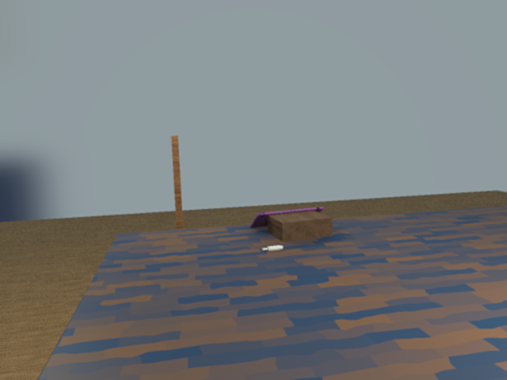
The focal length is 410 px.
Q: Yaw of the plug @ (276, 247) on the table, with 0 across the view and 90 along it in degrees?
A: 16
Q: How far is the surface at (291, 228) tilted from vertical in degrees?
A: 0
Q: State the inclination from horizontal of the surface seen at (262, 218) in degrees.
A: 36
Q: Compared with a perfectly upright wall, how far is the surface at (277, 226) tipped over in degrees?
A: 1
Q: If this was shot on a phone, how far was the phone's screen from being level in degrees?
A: 81
